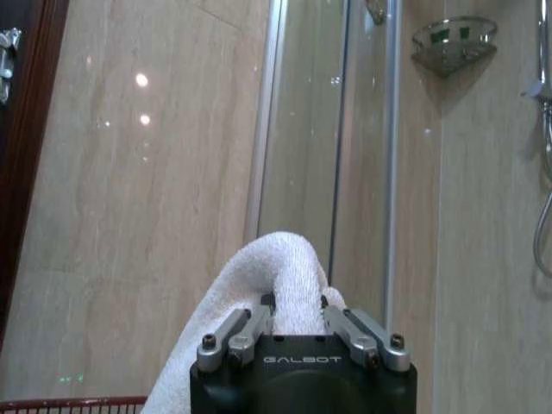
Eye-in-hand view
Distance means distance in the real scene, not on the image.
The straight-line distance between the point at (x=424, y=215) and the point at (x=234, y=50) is 37.7 inches.
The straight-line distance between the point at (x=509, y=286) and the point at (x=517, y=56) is 25.6 inches.
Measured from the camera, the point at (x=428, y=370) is 45.1 inches away.
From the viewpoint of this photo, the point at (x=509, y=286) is 37.4 inches away.
